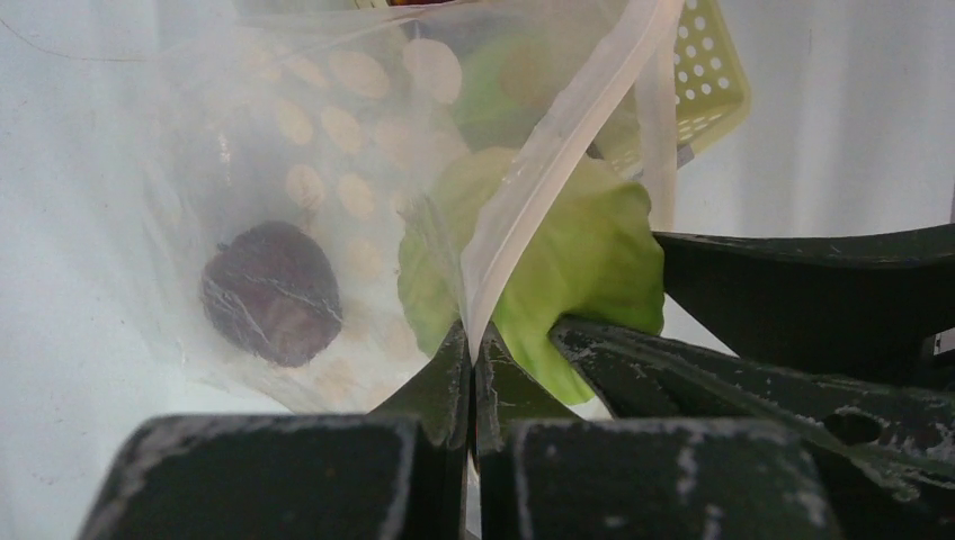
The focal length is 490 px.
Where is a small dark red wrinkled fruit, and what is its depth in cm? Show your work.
Location: (269, 286)
Endpoints: (227, 247), (327, 347)
Size in pixels = √((327 − 227)² + (347 − 247)²) = 141 px
True size ≈ 9.3 cm
Depth = focal length × true size ÷ size in pixels = 490 × 9.3 ÷ 141 = 32.3 cm
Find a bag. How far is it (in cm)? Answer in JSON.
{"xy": [323, 117], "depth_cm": 32.2}
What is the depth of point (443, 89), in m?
0.330
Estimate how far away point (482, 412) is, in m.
0.082
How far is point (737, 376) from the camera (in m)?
0.110
